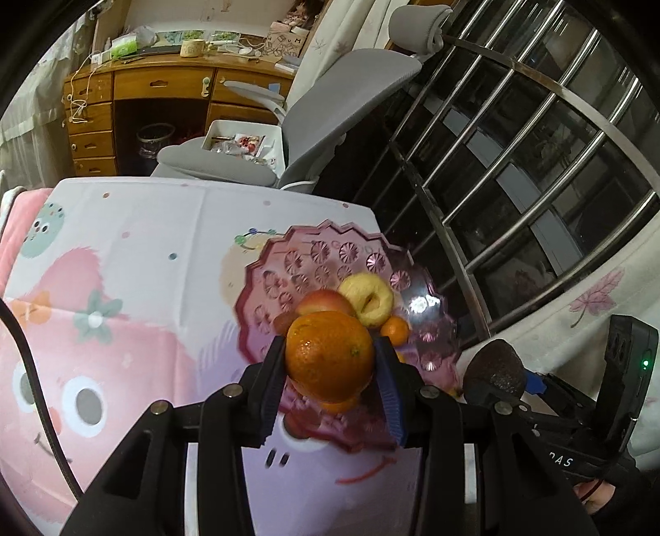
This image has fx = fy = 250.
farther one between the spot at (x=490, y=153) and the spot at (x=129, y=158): spot at (x=129, y=158)
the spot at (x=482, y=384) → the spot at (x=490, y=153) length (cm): 43.4
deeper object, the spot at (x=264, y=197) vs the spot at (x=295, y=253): spot at (x=264, y=197)
